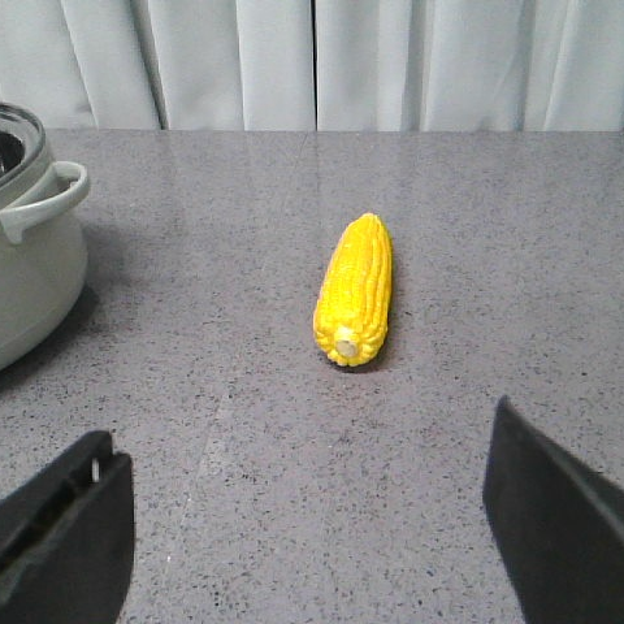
the yellow corn offset from the fingertips along pointing direction (inches): 12
the yellow corn horizontal side vs hand: right
